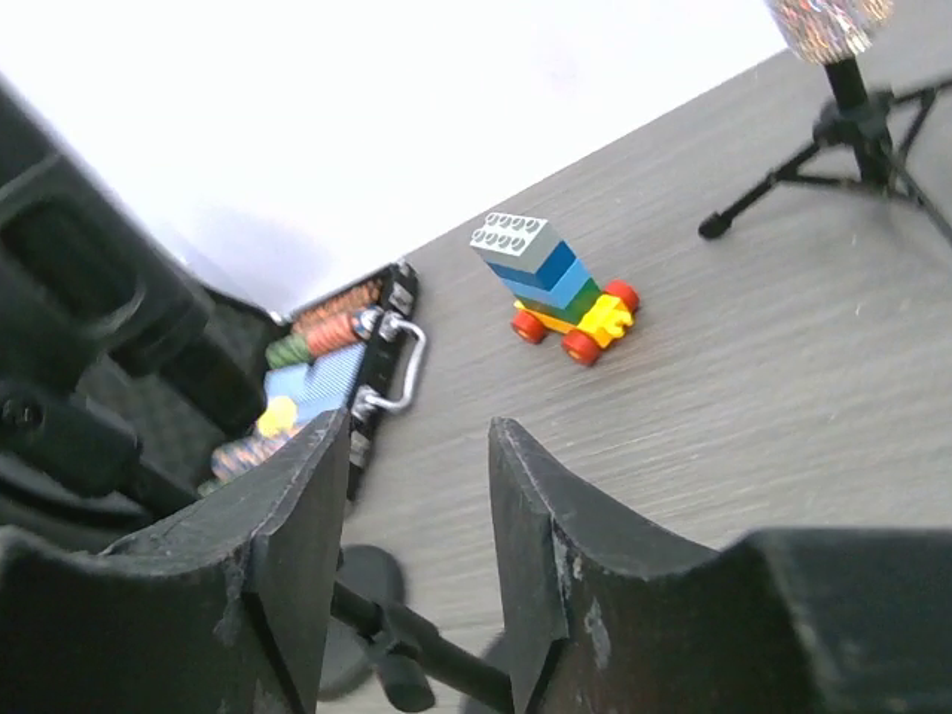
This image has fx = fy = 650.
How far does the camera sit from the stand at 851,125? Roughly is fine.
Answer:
Approximately 350 mm.
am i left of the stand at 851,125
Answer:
Yes.
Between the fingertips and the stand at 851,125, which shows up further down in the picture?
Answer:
The fingertips.
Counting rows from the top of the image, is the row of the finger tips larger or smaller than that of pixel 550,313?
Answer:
Larger.
